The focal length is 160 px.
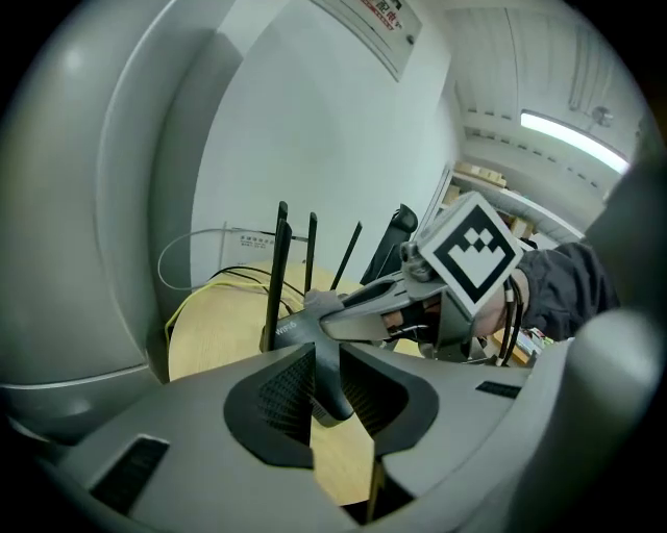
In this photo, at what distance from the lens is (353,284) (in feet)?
1.955

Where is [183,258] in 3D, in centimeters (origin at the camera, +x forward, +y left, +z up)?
(36.7, 43.7, 1.4)

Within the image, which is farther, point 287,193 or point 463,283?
point 287,193

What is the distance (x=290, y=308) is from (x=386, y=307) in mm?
246

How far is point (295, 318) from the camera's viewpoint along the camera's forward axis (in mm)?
268

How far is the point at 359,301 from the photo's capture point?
191 mm

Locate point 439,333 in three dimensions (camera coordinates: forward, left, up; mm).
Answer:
(103, -85, -55)

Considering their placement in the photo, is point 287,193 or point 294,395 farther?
point 287,193

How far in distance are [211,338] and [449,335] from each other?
0.310 meters

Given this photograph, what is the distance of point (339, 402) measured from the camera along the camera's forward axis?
0.522 feet

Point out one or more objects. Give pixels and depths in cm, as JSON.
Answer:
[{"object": "router", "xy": [285, 330], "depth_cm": 23.5}, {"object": "cloth", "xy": [309, 302], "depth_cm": 17.2}]

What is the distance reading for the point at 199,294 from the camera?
26.4 cm

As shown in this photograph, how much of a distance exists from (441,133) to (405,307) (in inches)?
81.00

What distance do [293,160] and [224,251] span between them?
0.353 m

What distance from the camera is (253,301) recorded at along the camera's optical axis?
1.048 ft

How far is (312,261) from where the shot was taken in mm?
266

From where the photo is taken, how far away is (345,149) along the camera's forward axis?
503 millimetres

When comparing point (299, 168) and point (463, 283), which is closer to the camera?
point (463, 283)
